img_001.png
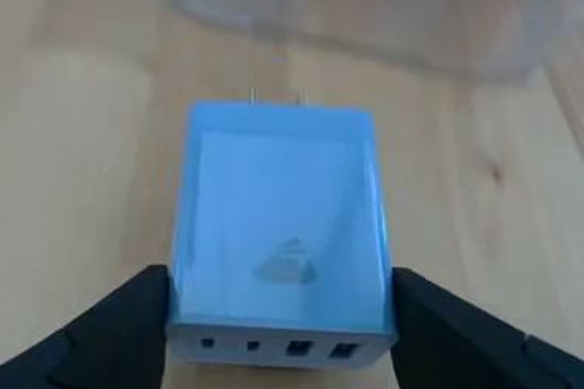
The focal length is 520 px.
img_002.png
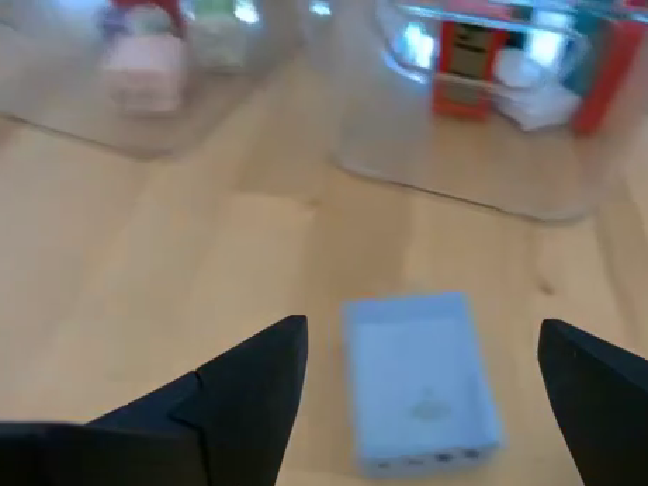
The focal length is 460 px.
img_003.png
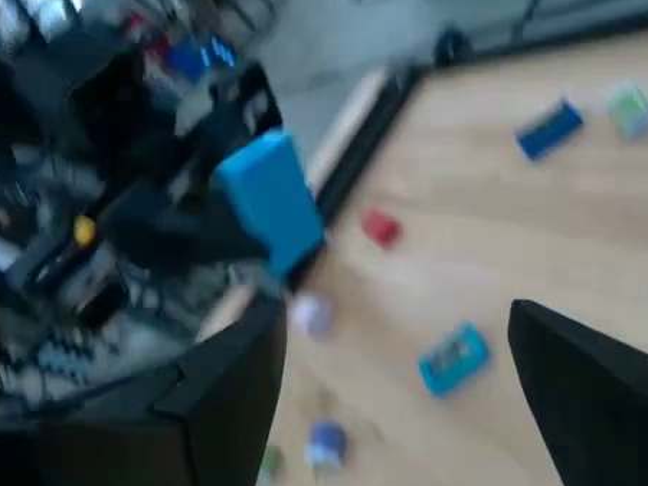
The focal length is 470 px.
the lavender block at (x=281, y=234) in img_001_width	4.4 centimetres
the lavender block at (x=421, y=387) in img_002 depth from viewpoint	14.9 centimetres
